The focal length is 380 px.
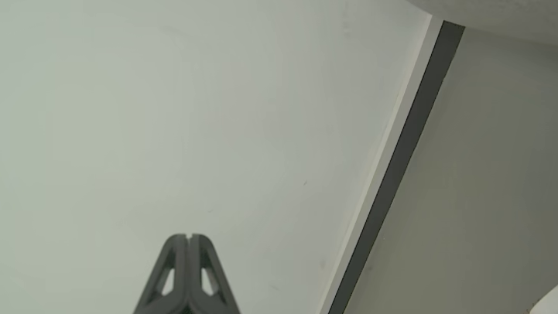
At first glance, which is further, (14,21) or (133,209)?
(133,209)

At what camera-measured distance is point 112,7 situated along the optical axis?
1.880 feet

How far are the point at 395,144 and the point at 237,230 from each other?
0.346m

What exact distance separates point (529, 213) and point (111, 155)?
645 millimetres

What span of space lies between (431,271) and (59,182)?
70.1cm

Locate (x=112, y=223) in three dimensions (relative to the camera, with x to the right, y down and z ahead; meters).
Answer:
(-0.331, 0.129, 0.710)

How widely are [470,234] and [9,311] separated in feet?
3.076

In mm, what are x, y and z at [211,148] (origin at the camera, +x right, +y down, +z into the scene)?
(-124, -17, 706)

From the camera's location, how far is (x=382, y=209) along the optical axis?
855 mm

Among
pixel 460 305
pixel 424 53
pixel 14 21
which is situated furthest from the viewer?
pixel 424 53

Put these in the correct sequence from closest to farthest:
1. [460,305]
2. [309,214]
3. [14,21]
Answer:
[14,21], [460,305], [309,214]

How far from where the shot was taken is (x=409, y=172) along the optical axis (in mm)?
820

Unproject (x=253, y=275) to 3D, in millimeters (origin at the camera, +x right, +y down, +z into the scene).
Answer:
(-55, 269, 852)

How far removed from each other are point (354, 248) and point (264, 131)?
0.351m

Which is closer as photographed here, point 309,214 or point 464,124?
point 464,124

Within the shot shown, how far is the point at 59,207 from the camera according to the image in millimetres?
667

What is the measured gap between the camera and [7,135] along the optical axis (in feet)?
1.947

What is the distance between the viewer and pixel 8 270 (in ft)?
2.250

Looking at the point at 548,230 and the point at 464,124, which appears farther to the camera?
the point at 464,124

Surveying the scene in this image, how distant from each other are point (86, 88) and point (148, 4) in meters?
0.166

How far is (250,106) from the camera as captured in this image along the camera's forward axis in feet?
2.279

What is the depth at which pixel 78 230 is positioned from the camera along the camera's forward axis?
0.696 meters

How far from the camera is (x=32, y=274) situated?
70.6 cm
